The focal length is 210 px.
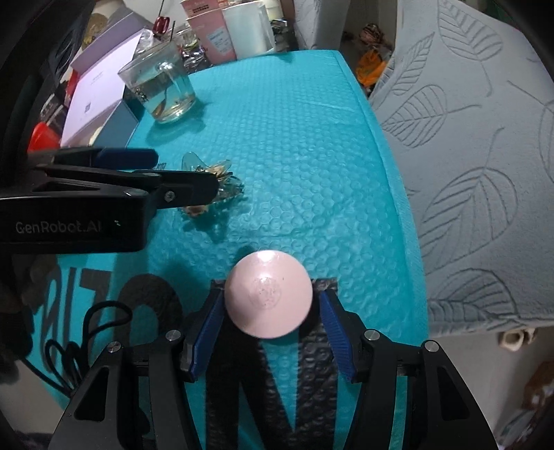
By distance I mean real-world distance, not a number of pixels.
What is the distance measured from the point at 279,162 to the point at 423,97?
0.215 meters

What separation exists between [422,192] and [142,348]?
0.260m

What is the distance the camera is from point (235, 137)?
0.196 metres

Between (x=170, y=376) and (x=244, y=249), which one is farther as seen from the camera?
(x=244, y=249)

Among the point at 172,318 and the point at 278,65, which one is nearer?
the point at 172,318

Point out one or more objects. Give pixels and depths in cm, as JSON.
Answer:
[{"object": "round pink plastic cap", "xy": [268, 292], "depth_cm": 11.1}, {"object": "teal bubble-textured mat", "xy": [304, 145], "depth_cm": 17.3}]

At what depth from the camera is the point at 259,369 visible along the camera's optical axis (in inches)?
4.44

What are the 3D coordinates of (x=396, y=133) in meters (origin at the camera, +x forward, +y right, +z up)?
(0.230, 0.169, 0.139)

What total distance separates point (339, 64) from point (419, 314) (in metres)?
0.315

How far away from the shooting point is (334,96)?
7.60 inches

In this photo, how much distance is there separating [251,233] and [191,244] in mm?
49

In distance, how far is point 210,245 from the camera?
0.502 ft

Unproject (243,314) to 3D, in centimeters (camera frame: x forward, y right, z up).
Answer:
(10.9, -1.5, -4.2)

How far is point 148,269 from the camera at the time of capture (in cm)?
15.5

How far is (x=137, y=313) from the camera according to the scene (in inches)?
5.57

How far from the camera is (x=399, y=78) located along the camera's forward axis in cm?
21.2

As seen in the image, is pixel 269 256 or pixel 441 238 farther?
pixel 441 238

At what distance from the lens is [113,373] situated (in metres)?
0.046
